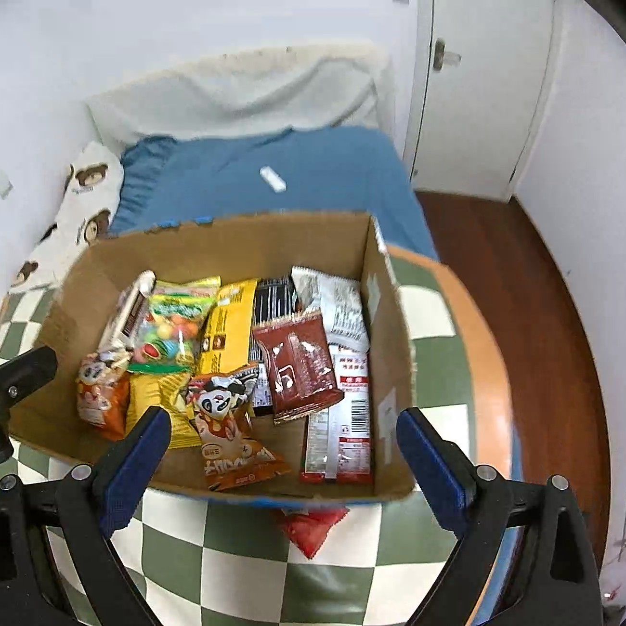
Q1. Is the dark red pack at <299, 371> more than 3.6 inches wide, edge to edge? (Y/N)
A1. N

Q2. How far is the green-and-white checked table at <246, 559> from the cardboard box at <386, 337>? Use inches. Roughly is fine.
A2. 9 inches

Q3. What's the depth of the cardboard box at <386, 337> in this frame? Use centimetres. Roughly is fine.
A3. 22 centimetres

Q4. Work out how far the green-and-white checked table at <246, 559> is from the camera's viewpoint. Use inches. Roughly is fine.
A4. 8 inches

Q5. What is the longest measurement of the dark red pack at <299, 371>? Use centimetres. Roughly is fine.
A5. 8 centimetres

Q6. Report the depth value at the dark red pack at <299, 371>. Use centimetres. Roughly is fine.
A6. 24 centimetres

